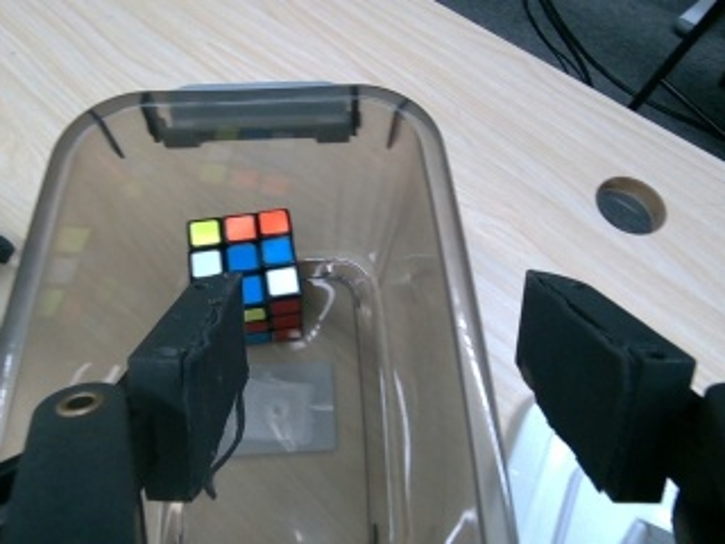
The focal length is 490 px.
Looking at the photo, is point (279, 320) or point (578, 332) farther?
point (279, 320)

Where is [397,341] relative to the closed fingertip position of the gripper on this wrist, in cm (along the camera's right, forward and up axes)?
(1.8, 19.0, -3.6)

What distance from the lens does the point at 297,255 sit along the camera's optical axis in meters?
0.319

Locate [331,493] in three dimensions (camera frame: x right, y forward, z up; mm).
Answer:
(-17, 263, -119)

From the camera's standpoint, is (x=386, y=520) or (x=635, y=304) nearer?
(x=386, y=520)

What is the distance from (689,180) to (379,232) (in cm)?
25.0

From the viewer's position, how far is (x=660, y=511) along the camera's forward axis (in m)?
0.270

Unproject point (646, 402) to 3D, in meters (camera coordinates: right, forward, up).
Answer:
(0.039, 0.069, -0.018)

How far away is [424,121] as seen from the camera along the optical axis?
0.697 ft

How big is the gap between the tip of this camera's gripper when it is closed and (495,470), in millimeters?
75

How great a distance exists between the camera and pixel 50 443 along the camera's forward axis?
55mm

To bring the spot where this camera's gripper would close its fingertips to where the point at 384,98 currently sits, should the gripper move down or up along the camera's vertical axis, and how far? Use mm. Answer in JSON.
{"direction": "up", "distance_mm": 83}

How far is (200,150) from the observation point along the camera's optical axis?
0.777ft

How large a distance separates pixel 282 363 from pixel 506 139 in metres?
0.239

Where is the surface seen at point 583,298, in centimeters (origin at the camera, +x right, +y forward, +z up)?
(3.8, 8.7, -0.5)

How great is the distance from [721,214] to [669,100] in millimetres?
1073

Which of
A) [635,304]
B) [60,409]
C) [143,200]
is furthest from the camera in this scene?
[635,304]

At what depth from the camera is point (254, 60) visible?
1.338 ft

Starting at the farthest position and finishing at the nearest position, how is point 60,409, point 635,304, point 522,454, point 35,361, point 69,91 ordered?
point 69,91 > point 635,304 > point 522,454 > point 35,361 > point 60,409

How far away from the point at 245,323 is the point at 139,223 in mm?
78

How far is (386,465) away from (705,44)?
5.313 ft

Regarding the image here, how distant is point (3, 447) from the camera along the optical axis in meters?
0.147

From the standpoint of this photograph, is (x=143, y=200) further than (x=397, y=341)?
No

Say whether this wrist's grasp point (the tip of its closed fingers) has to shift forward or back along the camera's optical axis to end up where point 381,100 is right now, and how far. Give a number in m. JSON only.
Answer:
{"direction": "forward", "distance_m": 0.104}

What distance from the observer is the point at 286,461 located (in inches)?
10.53

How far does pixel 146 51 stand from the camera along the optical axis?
1.332 feet
